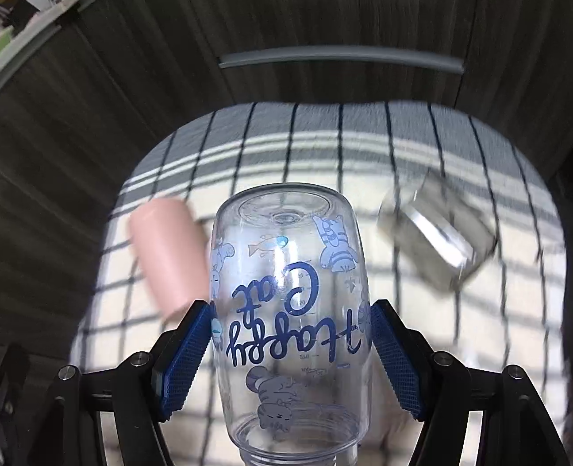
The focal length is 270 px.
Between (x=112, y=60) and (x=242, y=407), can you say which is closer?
(x=242, y=407)

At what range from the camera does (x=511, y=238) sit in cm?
21.3

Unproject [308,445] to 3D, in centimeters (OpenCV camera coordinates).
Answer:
(0.8, 8.0, 8.0)

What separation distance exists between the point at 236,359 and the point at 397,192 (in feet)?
0.76

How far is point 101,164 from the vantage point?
68.6cm

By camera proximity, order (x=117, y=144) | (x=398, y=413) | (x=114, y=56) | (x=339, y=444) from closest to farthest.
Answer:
(x=339, y=444), (x=398, y=413), (x=114, y=56), (x=117, y=144)

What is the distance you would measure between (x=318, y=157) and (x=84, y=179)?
28.14 inches

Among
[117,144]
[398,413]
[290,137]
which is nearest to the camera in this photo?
[398,413]

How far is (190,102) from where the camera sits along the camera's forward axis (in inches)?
28.41

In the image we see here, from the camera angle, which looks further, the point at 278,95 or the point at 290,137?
the point at 278,95

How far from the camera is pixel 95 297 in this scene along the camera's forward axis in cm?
28.4

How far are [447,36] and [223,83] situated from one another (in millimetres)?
566

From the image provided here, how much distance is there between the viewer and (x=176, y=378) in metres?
0.08

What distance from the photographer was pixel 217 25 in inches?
18.64

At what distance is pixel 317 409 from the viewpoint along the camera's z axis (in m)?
0.08

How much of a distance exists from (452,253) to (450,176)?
0.400ft

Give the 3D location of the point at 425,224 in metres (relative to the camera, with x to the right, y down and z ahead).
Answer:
(0.115, -0.007, 0.203)

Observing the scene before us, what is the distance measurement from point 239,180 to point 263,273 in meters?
0.23

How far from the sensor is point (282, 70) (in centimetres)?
57.6

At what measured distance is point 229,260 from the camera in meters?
0.10

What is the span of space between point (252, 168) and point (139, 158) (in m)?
0.74

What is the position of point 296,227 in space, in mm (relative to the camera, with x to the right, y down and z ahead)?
(4, -2, 102)

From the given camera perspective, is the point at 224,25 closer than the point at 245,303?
No
